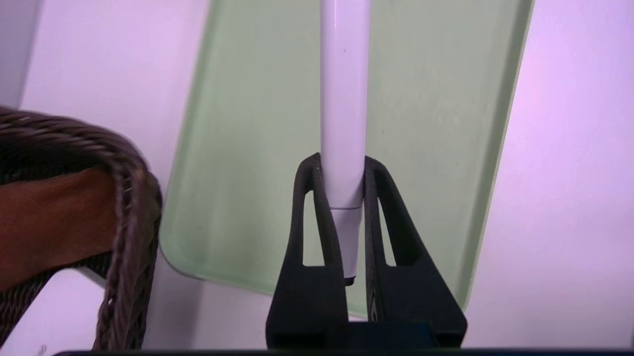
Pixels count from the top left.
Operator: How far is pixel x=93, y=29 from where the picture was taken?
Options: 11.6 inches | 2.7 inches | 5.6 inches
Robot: 11.6 inches
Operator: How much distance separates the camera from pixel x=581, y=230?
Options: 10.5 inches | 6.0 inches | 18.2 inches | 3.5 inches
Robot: 10.5 inches
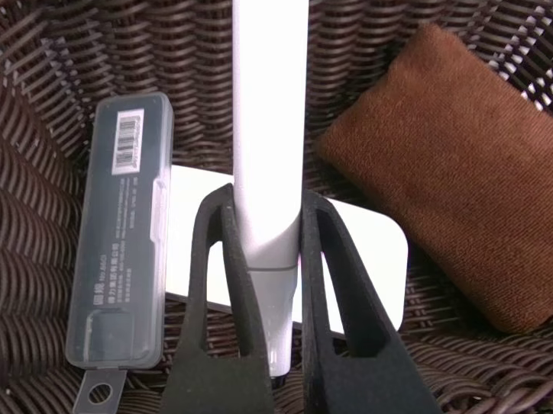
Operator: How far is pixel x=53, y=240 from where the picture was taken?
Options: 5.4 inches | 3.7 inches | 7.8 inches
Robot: 7.8 inches
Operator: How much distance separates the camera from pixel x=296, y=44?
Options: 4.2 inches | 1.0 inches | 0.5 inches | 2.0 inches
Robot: 4.2 inches
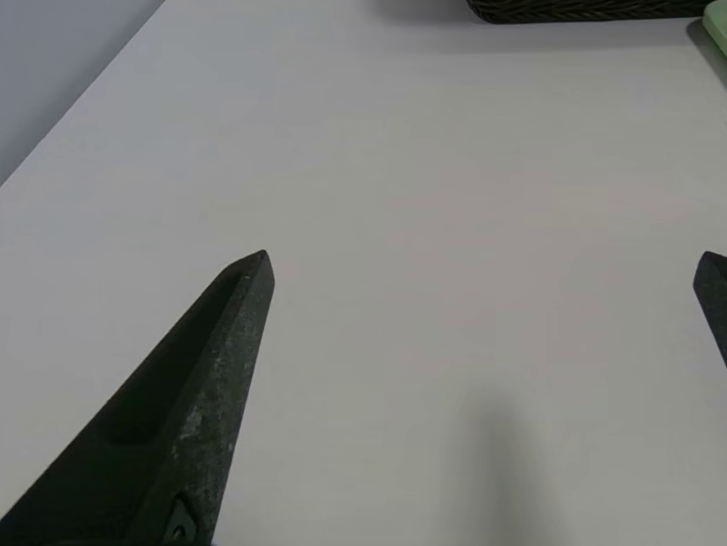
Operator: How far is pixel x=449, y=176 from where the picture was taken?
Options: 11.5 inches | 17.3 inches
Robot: 11.5 inches
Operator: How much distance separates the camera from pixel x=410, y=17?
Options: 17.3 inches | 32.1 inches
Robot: 17.3 inches
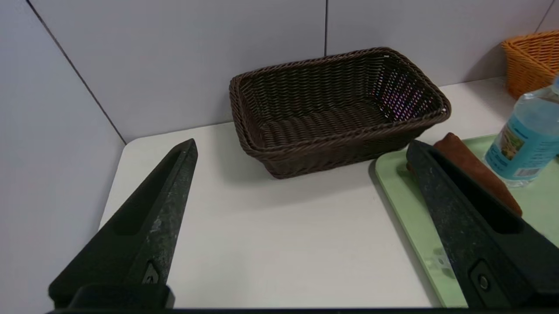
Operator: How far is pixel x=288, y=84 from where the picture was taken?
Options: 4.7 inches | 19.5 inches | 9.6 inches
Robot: 19.5 inches
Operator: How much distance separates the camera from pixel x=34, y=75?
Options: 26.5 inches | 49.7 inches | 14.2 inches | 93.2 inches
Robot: 14.2 inches
